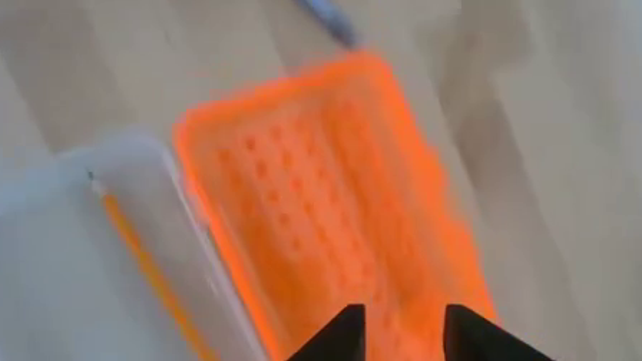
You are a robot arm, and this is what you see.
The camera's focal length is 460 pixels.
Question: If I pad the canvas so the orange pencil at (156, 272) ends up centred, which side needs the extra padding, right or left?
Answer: left

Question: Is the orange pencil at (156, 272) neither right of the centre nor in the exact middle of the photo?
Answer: yes

